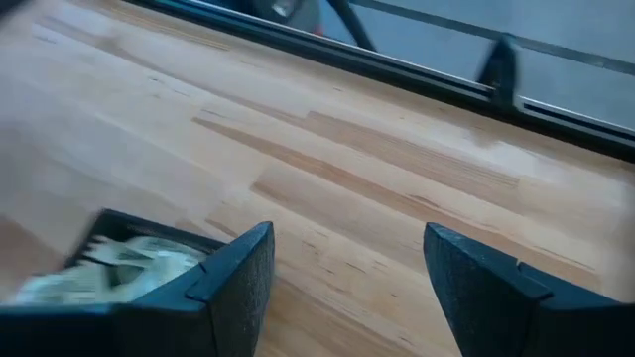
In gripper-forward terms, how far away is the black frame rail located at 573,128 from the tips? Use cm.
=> 20.8 cm
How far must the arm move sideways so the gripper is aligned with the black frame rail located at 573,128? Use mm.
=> right by 228 mm
